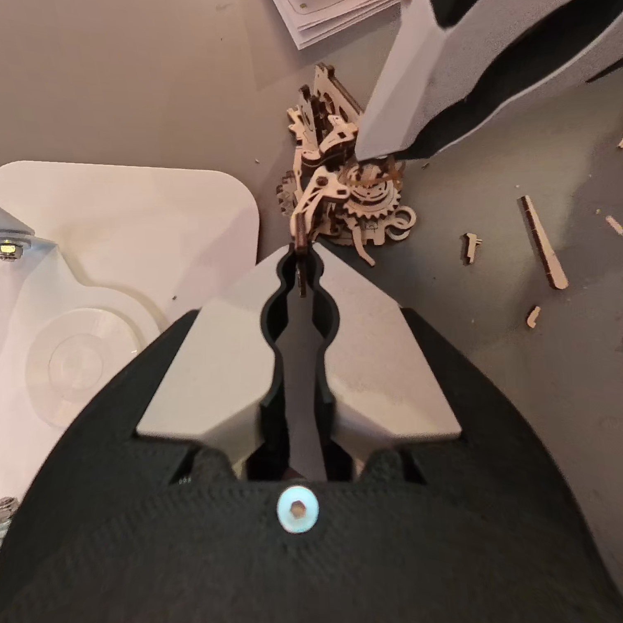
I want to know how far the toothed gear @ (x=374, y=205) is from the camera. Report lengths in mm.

153 mm

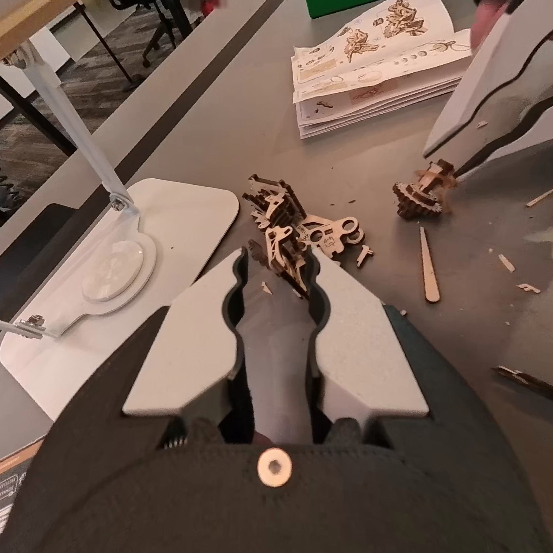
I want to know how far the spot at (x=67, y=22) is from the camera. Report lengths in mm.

3597 mm

